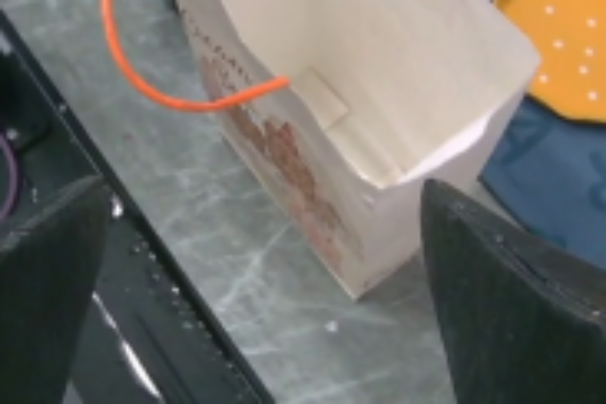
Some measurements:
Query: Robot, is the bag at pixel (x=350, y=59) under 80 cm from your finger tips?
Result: Yes
